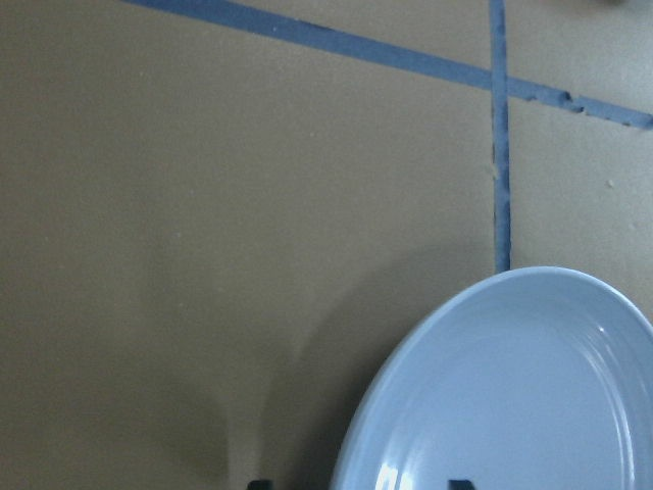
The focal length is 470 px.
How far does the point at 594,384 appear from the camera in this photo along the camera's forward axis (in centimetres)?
23.2

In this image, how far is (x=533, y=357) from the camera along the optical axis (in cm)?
21.6

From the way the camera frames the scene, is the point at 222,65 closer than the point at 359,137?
Yes

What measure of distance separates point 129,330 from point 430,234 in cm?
12.3

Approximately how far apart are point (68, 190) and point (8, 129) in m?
0.024

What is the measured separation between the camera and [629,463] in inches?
9.36

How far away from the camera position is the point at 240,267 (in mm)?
166

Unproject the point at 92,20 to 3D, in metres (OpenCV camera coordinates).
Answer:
(-0.075, -0.073, 0.152)

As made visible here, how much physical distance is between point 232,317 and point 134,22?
104 millimetres

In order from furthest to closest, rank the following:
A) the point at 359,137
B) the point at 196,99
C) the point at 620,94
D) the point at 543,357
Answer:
the point at 620,94, the point at 543,357, the point at 359,137, the point at 196,99

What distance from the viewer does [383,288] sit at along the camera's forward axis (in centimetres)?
19.1

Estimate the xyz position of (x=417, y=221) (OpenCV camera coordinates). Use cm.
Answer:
(3.8, -1.1, 20.1)

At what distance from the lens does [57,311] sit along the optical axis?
14.2 centimetres

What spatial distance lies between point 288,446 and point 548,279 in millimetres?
124

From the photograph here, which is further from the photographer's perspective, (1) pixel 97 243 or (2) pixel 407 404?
(2) pixel 407 404

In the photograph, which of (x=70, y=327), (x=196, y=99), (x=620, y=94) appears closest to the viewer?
(x=70, y=327)

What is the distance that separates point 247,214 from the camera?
169 mm

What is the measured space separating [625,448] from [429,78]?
0.682ft

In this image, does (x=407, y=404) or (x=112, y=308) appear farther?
(x=407, y=404)

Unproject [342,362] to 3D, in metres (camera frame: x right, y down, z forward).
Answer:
(0.006, 0.044, 0.180)

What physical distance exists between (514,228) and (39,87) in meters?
0.198

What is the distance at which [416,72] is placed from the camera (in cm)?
20.7

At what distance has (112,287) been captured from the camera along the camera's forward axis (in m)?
0.149
